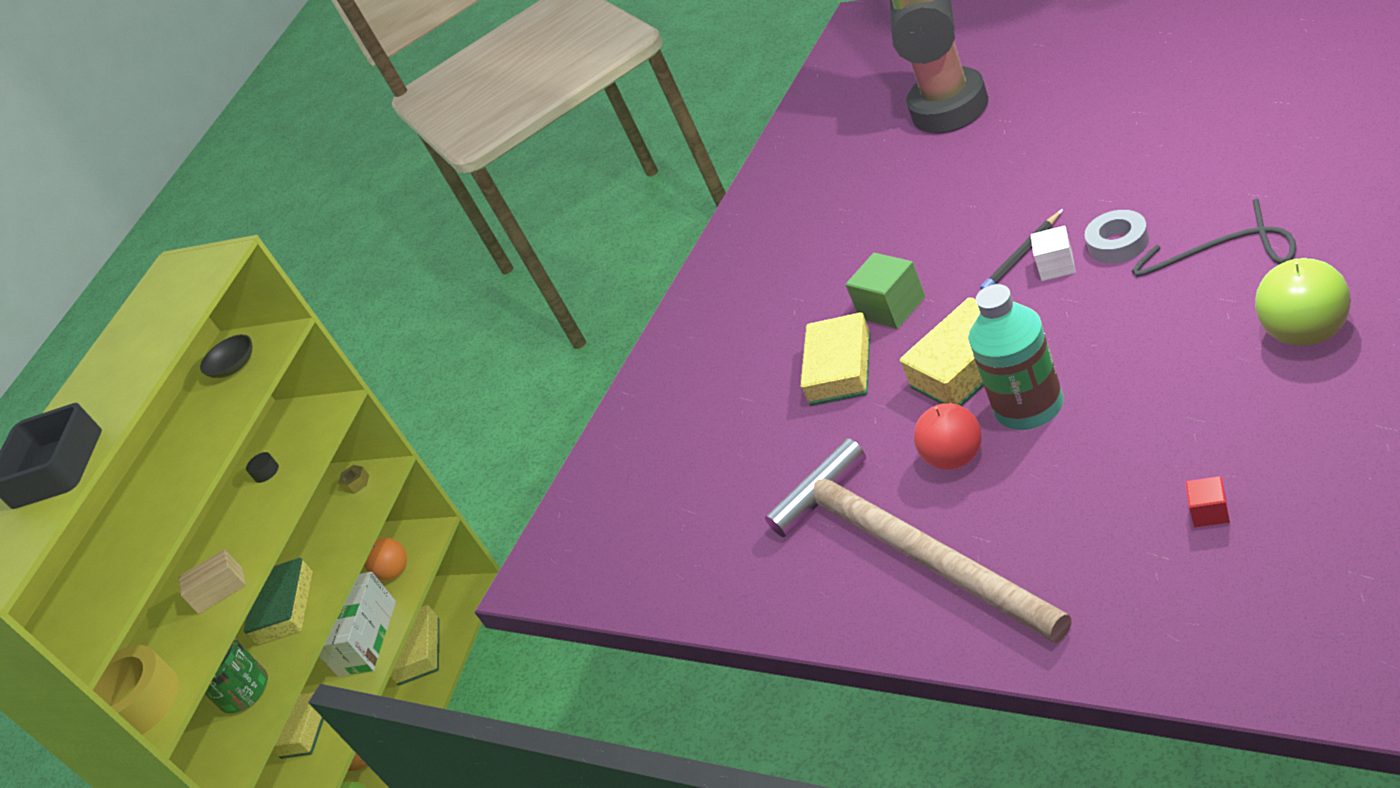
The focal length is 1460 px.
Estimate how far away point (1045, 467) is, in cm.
129.1
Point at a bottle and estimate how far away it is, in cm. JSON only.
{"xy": [1014, 361], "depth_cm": 127.6}
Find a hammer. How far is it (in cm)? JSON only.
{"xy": [910, 542], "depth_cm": 125.5}
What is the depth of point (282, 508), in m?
2.011
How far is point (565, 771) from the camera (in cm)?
114.1
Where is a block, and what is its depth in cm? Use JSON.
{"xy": [1207, 502], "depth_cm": 116.3}
